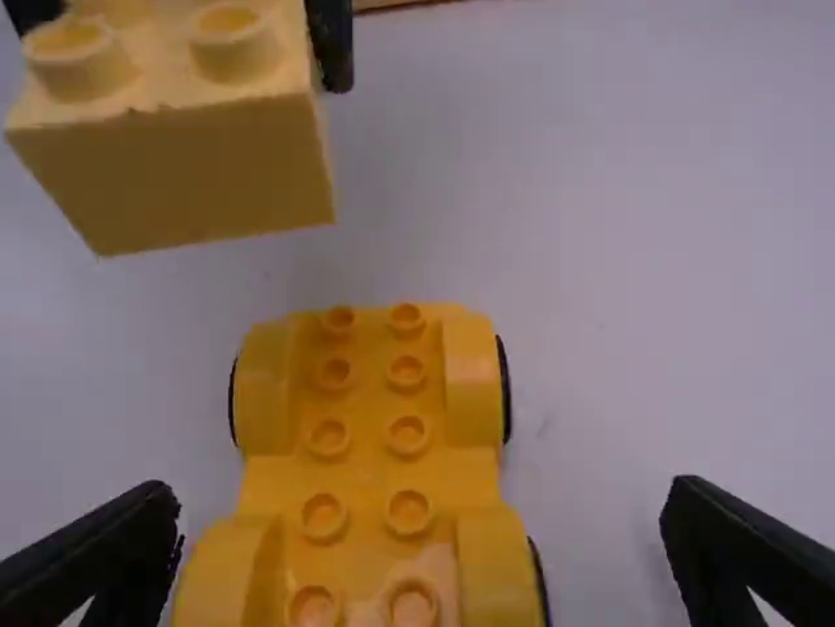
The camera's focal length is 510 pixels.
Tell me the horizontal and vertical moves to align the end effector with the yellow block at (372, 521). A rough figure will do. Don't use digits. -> Left by one centimetre, down by zero centimetres.
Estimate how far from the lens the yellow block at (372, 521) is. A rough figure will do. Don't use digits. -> Nine centimetres.
